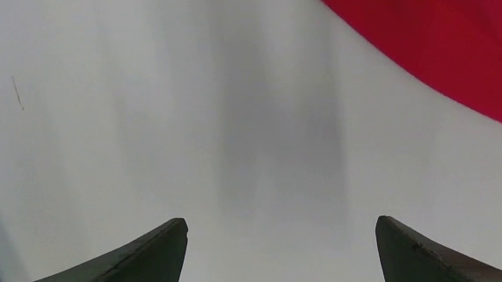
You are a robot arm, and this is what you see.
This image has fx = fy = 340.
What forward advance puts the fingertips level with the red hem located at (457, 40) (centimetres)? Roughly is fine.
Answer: 9 centimetres.
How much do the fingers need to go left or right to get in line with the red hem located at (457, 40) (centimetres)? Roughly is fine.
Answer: 10 centimetres to the right.
